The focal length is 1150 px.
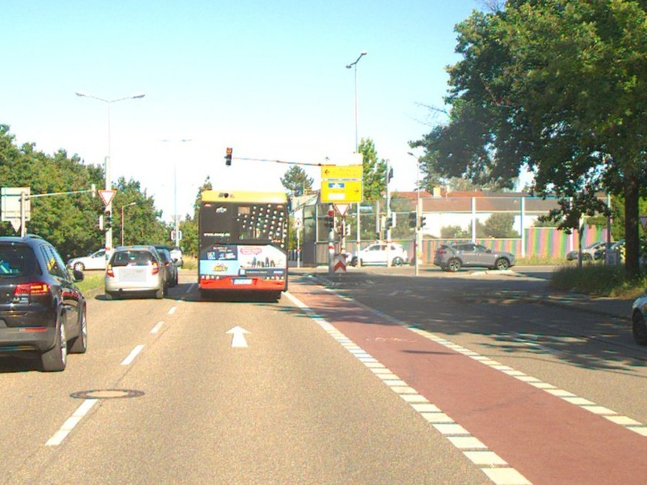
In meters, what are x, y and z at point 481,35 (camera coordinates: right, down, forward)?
(5.05, -6.34, 37.13)

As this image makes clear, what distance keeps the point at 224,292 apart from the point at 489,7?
39.6 ft

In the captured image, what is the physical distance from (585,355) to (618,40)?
635 cm

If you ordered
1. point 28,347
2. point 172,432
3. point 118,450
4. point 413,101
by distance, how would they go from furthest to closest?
point 413,101 → point 28,347 → point 172,432 → point 118,450

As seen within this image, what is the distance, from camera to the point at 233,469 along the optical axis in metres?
8.09

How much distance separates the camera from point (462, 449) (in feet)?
29.4

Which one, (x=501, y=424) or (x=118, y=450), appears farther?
(x=501, y=424)

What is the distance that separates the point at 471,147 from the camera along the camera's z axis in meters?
36.6

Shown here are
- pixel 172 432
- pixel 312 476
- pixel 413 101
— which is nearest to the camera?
pixel 312 476

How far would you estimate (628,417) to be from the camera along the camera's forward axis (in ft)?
36.4

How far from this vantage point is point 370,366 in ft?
50.8

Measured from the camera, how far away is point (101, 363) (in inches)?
609

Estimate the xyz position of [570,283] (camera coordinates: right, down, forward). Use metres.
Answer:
(8.20, 1.30, 38.45)

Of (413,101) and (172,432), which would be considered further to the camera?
(413,101)

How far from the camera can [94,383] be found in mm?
13048

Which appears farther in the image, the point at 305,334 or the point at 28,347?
the point at 305,334

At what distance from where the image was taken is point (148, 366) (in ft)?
48.7

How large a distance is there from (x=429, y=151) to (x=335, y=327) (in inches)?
600

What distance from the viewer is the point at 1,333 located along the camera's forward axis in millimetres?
13261

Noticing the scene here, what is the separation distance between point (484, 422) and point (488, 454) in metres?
1.72

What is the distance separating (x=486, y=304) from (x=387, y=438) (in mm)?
23827

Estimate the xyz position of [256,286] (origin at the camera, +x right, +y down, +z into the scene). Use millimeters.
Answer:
(-1877, 1174, 32070)

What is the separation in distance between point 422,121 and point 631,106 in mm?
15218
